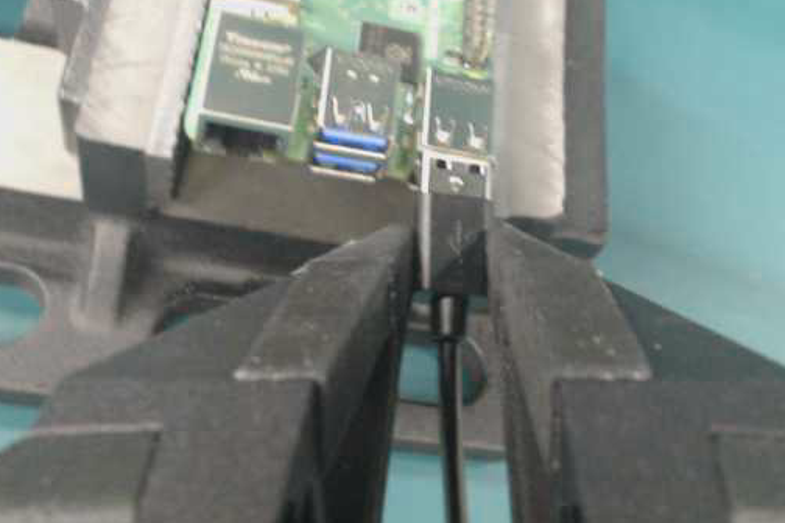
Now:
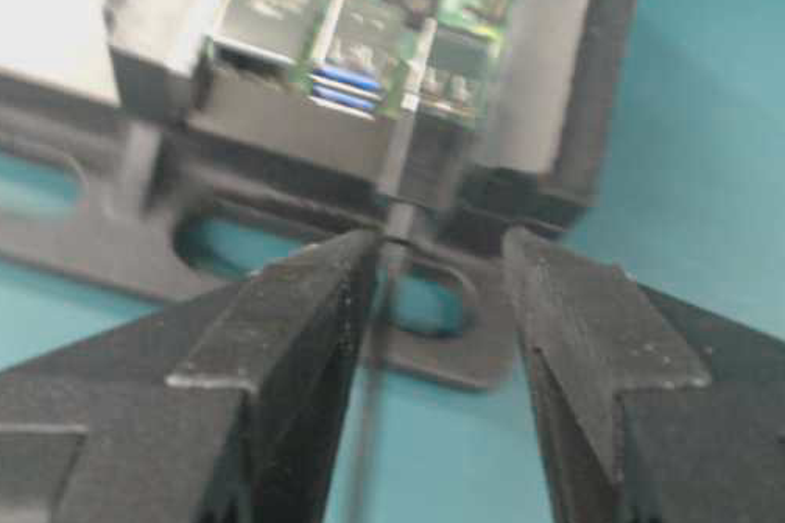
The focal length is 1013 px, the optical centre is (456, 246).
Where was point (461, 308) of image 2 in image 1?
[472, 379]
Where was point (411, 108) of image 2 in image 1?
[421, 163]
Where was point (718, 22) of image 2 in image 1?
[663, 48]
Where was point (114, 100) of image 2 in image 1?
[76, 197]
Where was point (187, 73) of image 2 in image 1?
[168, 156]
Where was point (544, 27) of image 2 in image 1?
[527, 65]
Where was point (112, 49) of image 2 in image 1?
[80, 139]
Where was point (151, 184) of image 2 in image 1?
[123, 286]
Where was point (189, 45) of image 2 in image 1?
[169, 125]
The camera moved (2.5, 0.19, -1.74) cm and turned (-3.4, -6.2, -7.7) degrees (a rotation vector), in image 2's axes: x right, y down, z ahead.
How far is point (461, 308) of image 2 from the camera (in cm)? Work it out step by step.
Match in image 1: (472, 379)
Lens distortion: small
Corrected for the turn = (472, 379) rotated by (3.4, 6.2, 7.7) degrees = (568, 327)
Disparity in x = 568 - 461 = 107 px
Pixels from centre = 568 - 456 = 112 px
Depth = (focal length * move right - pixels from centre * move ahead) / disparity = (1013 * 2.5 - 112 * (-1.74)) / 107 = (2532.5 - (-194.88)) / 107 = 2727.38 / 107 = 25.5 cm
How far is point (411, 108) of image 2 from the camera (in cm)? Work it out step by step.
Match in image 1: (421, 163)
Lens distortion: small
Corrected for the turn = (421, 163) rotated by (3.4, 6.2, 7.7) degrees = (546, 105)
Disparity in x = 546 - 411 = 135 px
Pixels from centre = 546 - 456 = 90 px
Depth = (focal length * move right - pixels from centre * move ahead) / disparity = (1013 * 2.5 - 90 * (-1.74)) / 135 = (2532.5 - (-156.6)) / 135 = 2689.1 / 135 = 19.9 cm
